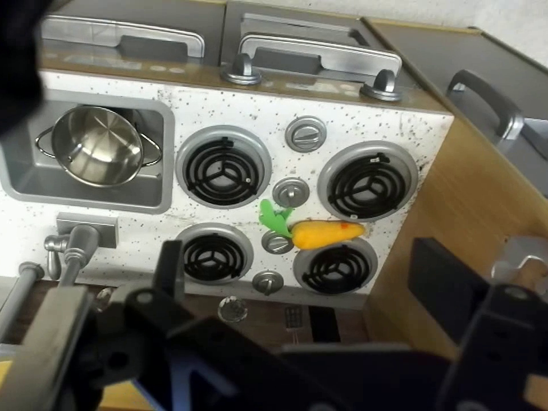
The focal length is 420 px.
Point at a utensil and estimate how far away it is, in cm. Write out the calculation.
Pixel: (97, 150)
Endpoints: (60, 117), (134, 176)
Apparent size = sqrt((134 - 60)**2 + (176 - 117)**2) = 95 px
Physical size ~ 12.5 cm
Distance = focal length * physical size / apparent size = 420 * 12.5 / 95 = 55.3 cm
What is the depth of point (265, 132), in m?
0.548
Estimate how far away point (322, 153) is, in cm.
56.4
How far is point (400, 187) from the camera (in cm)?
57.9
